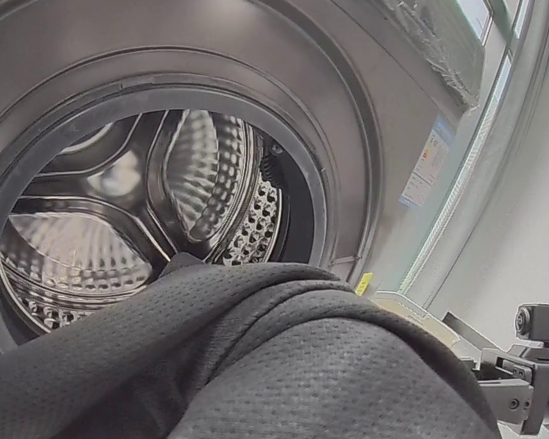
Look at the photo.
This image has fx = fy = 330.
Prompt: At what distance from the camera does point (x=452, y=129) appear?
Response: 15.9 in, roughly.

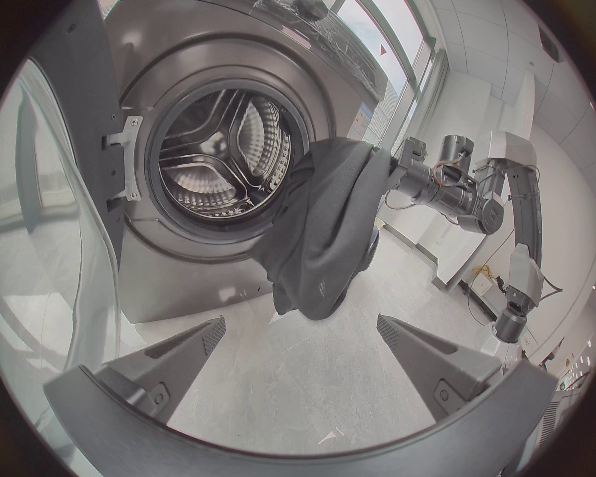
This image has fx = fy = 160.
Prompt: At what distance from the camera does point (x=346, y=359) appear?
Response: 19.8 in, roughly.

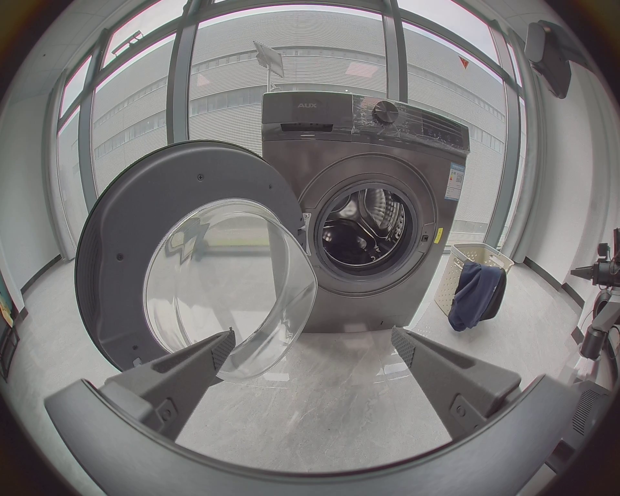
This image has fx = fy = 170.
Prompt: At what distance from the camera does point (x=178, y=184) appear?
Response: 6.1 in, roughly.

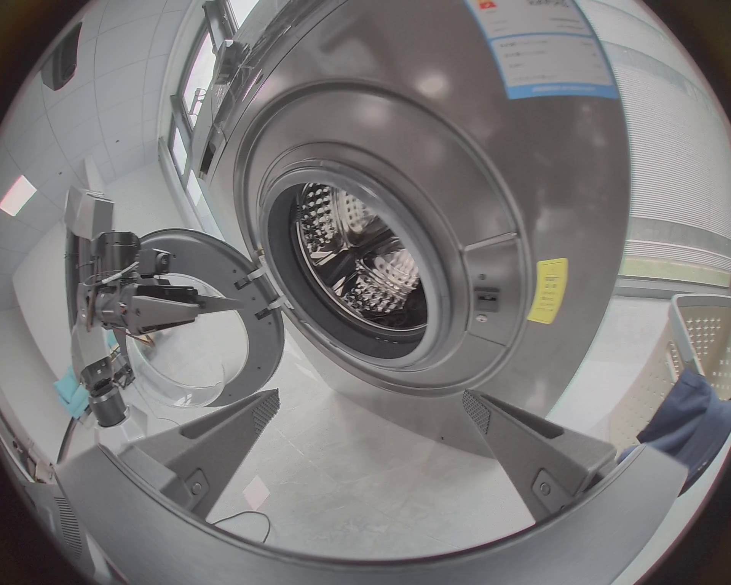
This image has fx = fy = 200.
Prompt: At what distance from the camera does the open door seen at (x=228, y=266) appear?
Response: 13.1 in, roughly.

